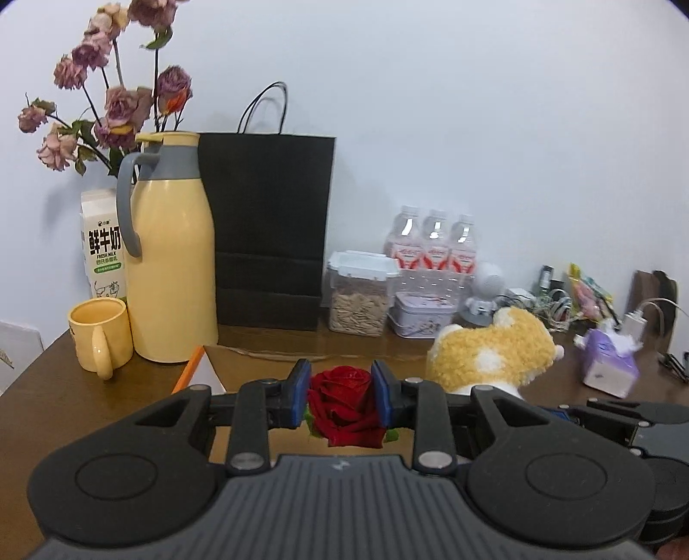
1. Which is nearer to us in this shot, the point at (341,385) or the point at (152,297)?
point at (341,385)
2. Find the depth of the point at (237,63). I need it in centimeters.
49.3
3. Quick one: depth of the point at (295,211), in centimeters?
49.9
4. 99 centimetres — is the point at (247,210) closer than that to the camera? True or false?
true
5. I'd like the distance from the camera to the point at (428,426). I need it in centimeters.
7.4
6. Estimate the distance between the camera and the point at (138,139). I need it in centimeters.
29.9
